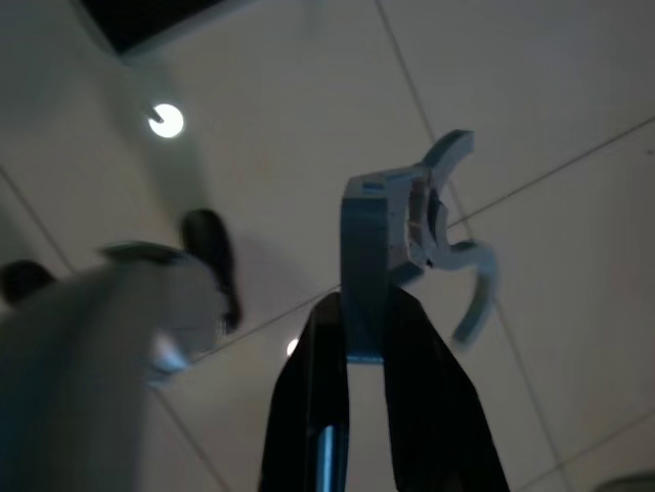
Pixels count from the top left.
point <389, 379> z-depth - 81 millimetres
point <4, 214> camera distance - 567 millimetres
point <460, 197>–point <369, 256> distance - 621 millimetres
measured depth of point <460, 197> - 678 millimetres
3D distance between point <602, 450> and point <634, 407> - 110 millimetres
